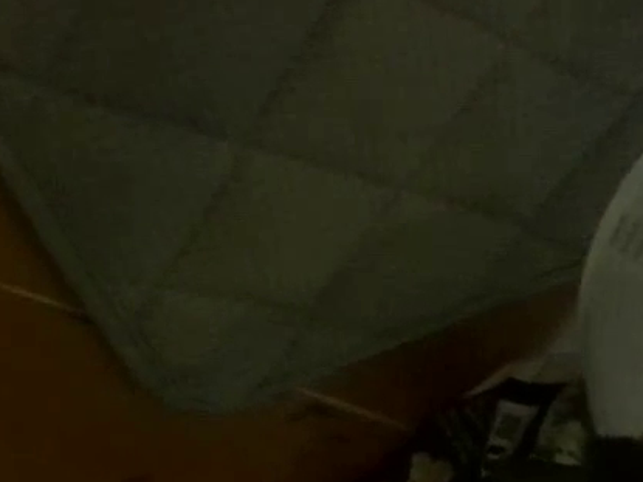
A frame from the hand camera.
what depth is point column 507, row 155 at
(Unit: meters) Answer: About 0.339 m from the camera.
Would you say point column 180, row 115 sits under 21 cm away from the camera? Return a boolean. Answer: False
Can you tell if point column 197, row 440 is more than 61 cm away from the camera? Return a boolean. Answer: False
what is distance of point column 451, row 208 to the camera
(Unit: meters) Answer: Its depth is about 0.349 m.
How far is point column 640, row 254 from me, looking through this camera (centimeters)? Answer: Its depth is about 19.0 cm.
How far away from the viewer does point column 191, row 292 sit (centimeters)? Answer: Somewhere near 34.2 cm.
